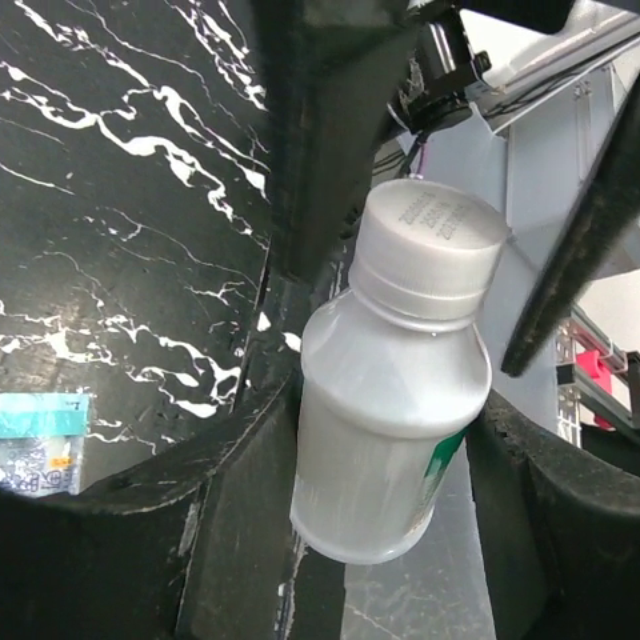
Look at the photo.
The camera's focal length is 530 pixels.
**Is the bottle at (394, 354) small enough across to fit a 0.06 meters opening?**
Yes.

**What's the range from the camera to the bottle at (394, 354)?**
0.106 meters.

